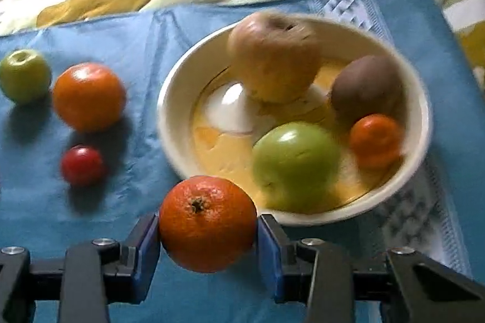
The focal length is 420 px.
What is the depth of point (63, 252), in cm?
27.4
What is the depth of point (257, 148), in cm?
25.7
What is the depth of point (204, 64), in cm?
34.4
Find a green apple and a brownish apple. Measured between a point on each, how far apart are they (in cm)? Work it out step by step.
Green apple: at (24, 73), depth ≈ 35.0 cm
Brownish apple: at (274, 50), depth ≈ 28.2 cm
Gap in the image plane ≈ 21.1 cm
Depth gap = 35.0 − 28.2 = 6.8 cm
Total distance = √(gap in the image plane² + depth gap²) = √(21.1² + 6.8²) = 22.2 cm
